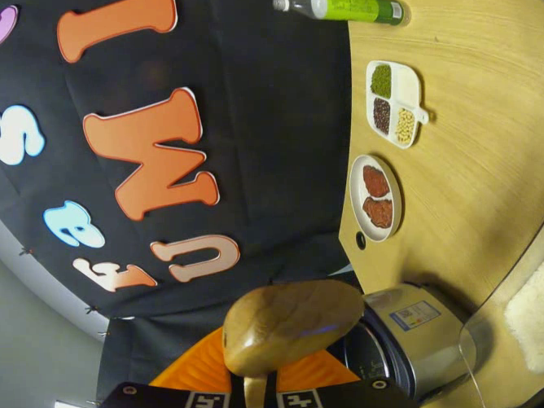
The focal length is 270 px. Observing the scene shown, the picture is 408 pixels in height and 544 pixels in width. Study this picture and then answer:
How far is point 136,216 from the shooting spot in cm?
76.5

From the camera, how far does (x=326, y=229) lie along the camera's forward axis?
981 mm

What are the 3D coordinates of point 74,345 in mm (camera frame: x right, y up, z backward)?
(-1656, -1405, -1433)

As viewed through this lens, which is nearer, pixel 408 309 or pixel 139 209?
pixel 408 309

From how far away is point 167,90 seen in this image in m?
0.535

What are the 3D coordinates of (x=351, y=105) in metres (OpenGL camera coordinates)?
(0.217, 0.296, -0.633)

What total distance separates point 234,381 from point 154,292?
1191mm

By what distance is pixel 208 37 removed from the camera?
18.47 inches

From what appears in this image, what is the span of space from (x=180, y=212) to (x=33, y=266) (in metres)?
1.227

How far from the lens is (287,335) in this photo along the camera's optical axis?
0.076 meters

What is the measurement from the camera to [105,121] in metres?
0.547

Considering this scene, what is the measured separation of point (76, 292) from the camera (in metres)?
1.046

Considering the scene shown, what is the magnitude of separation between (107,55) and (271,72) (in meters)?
0.412

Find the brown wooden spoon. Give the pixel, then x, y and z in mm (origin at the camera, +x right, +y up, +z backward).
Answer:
[292, 324], at (8, -45, -78)

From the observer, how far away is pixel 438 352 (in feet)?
0.709

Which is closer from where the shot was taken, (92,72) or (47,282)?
(92,72)

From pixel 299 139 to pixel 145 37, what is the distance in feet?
1.642

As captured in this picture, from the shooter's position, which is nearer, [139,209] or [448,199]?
[448,199]
